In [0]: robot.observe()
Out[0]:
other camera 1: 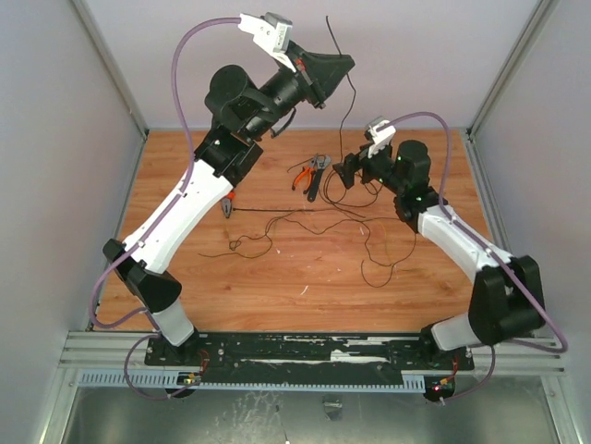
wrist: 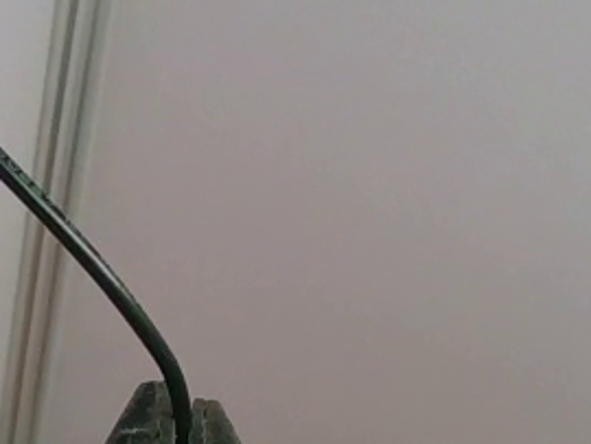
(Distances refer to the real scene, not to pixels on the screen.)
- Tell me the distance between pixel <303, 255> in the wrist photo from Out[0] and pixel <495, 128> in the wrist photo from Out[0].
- 188 mm
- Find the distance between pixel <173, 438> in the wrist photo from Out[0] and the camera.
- 115 mm
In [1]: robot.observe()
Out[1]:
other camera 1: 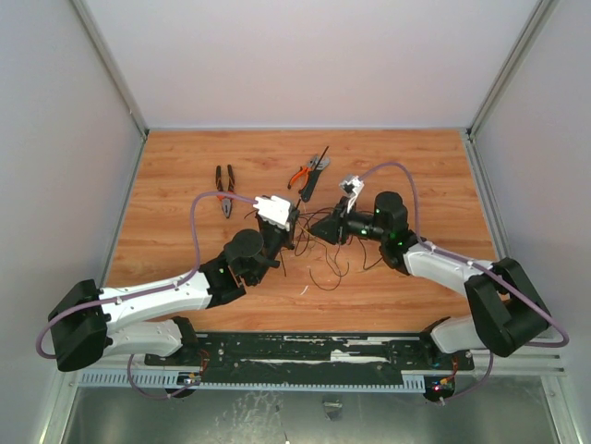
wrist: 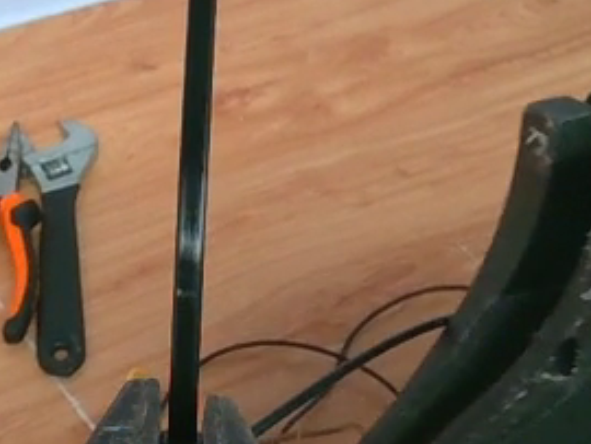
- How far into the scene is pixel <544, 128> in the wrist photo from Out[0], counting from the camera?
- 654 mm
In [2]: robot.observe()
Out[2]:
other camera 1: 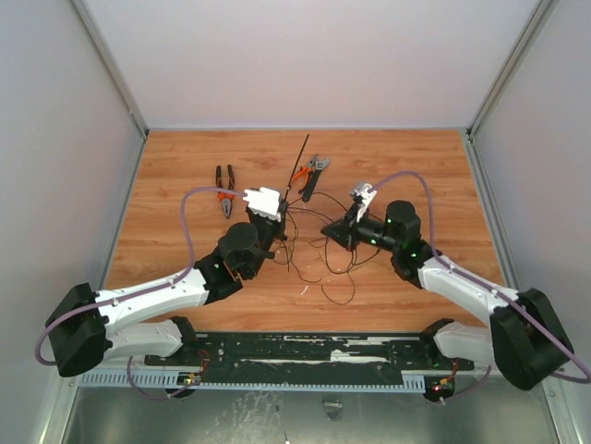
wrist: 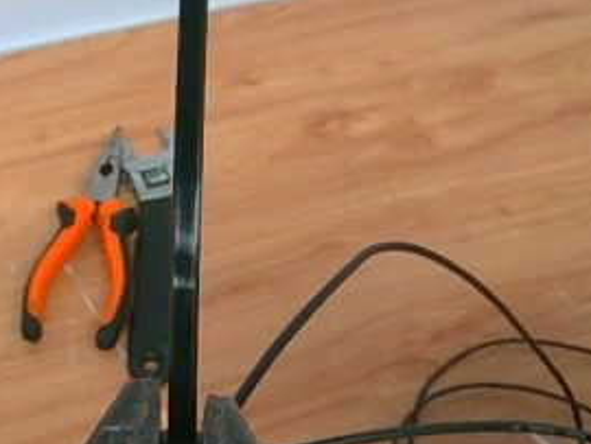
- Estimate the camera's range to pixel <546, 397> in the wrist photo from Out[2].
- 447 mm
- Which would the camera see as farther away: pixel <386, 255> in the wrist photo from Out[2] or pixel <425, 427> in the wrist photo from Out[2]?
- Pixel <386, 255> in the wrist photo from Out[2]
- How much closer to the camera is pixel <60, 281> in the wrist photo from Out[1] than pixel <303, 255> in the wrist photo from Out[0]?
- 295 mm
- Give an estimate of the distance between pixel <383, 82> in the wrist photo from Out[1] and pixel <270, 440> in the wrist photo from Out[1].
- 296 mm
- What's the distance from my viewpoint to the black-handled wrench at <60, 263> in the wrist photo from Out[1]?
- 457 mm
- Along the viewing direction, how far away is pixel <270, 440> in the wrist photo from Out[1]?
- 402 mm
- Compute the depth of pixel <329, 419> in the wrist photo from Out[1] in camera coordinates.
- 414 mm
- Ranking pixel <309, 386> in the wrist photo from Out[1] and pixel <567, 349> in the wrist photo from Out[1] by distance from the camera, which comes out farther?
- Pixel <309, 386> in the wrist photo from Out[1]
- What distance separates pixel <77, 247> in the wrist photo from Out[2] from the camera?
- 469 mm
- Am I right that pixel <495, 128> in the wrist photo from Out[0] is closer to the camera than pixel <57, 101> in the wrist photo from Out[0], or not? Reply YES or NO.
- YES
